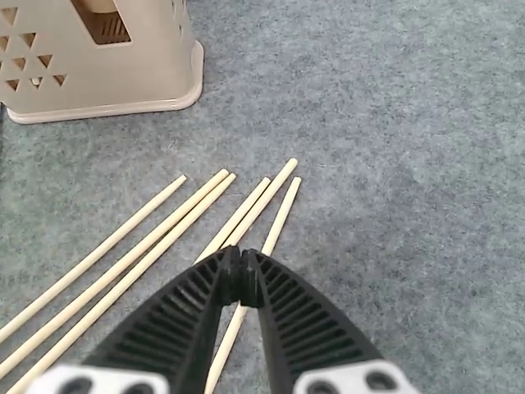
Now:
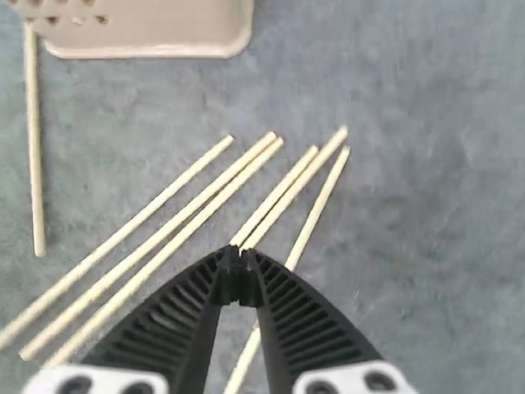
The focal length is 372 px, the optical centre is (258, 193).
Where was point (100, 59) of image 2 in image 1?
[61, 120]
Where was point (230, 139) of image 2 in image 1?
[184, 178]
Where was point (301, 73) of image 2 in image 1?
[250, 117]
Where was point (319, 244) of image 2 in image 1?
hidden
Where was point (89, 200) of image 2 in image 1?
[35, 252]
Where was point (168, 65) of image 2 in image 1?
[126, 120]
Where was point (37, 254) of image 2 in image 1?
out of view
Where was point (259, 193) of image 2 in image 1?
[213, 227]
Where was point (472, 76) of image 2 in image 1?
[407, 108]
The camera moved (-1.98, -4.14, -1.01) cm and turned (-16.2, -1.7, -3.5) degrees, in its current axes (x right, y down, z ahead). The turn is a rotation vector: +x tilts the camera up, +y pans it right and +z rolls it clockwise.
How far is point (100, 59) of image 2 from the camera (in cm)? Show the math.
Same point in image 1: (61, 120)
Lens distortion: small
Corrected for the turn = (61, 120) rotated by (16.2, 1.7, 3.5) degrees = (63, -10)
Parallax in y = -10 - 59 = -69 px
Pixels from centre = -10 - 193 = -203 px
Depth = (focal length · move down - pixels from centre · move ahead) / parallax = (372 · (-4.14) - (-203) · (-1.01)) / (-69) = (-1540.08 - 205.03) / (-69) = -1745.11 / (-69) = 25.3 cm
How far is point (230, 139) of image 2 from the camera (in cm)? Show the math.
Same point in image 1: (184, 178)
Lens distortion: small
Corrected for the turn = (184, 178) rotated by (16.2, 1.7, 3.5) degrees = (196, 64)
Parallax in y = 64 - 139 = -75 px
Pixels from centre = 64 - 193 = -129 px
Depth = (focal length · move down - pixels from centre · move ahead) / parallax = (372 · (-4.14) - (-129) · (-1.01)) / (-75) = (-1540.08 - 130.29) / (-75) = -1670.37 / (-75) = 22.3 cm
